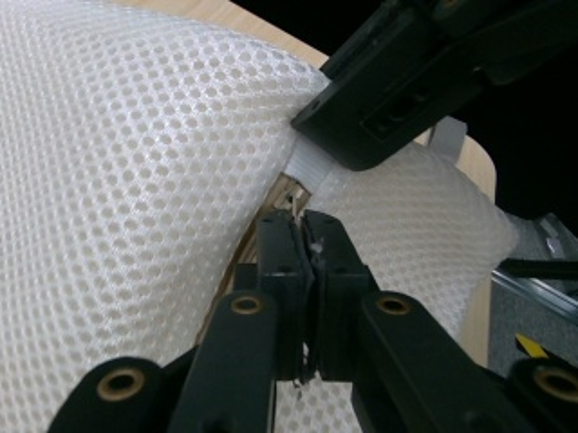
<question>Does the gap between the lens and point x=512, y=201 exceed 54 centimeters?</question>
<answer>Yes.</answer>
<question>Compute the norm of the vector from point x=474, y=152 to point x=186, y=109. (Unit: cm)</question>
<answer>23.3</answer>
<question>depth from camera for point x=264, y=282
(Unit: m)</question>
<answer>0.077</answer>
